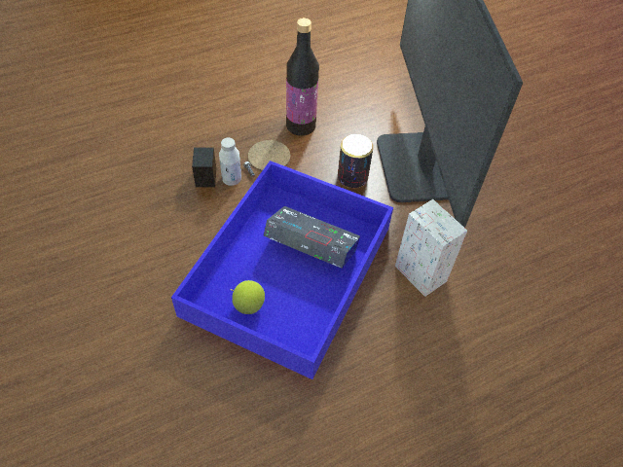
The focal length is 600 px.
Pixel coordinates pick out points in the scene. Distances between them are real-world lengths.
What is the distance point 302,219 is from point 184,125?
1.486 feet

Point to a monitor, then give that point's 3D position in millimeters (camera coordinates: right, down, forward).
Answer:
[452,104], at (275, -252, 1174)

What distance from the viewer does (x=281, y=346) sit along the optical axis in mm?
1087

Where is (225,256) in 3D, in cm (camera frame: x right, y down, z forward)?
(-18.4, 4.9, 128.7)

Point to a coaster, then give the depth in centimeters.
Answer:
[268,153], 147.2 centimeters

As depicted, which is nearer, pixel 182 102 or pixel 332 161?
pixel 332 161

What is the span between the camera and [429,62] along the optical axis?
1297 mm

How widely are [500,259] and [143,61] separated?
1.09m

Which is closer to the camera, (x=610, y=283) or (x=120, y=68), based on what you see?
(x=610, y=283)

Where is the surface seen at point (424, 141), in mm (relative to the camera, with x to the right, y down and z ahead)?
(265, -215, 1406)

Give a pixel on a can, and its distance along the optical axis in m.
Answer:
(354, 161), 1.341 m

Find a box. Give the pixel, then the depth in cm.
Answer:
(311,236), 123.4 cm

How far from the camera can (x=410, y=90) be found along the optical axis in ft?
5.37

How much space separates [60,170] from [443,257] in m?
0.91

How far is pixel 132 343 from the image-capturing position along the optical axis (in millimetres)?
1162

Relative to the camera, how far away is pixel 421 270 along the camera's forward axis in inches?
47.67

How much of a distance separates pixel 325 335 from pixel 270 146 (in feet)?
1.87

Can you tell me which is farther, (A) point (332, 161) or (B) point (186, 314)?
(A) point (332, 161)

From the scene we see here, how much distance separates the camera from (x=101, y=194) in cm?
138.1

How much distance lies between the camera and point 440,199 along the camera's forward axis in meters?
1.40

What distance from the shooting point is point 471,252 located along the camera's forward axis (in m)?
1.32
